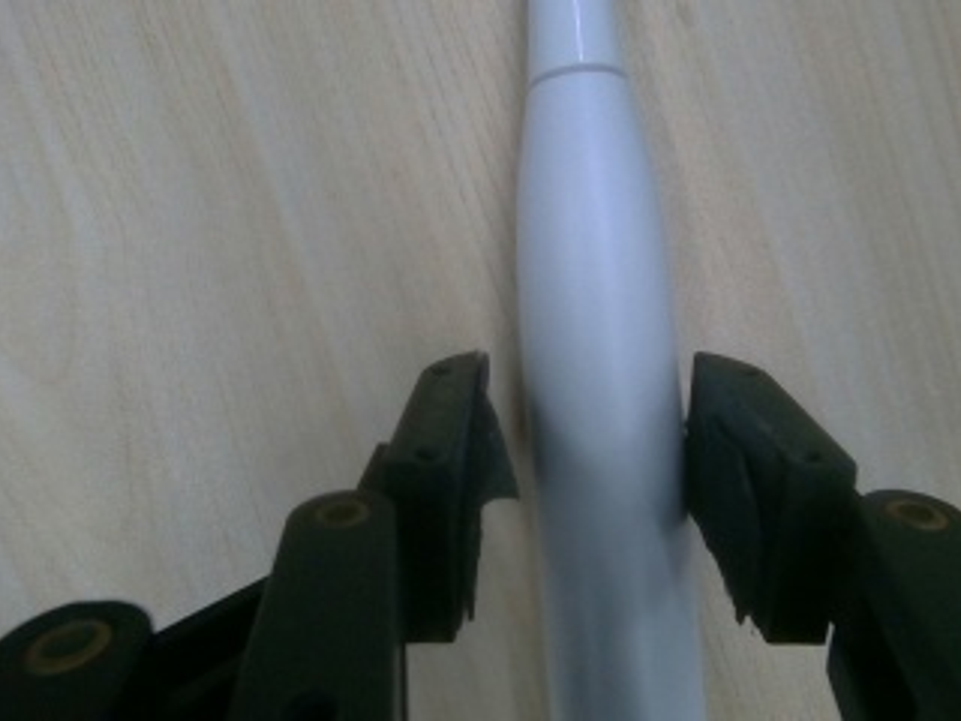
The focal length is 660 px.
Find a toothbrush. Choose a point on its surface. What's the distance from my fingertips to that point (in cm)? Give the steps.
Where the fingertips would meet: at (579, 398), depth: about 11.2 cm
Toothbrush: at (596, 316), depth: about 8.8 cm
Ahead = object depth - fingertip depth = 8.8 - 11.2 = -2.4 cm
Right of the fingertips: about 0.0 cm
Down from the fingertips: about -1.2 cm
Distance = sqrt(ahead^2 + right^2 + down^2) = sqrt((-2.4)^2 + 0.0^2 + (-1.2)^2) = 2.7 cm
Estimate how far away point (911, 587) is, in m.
0.057
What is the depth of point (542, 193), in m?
0.091
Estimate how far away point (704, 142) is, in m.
0.123
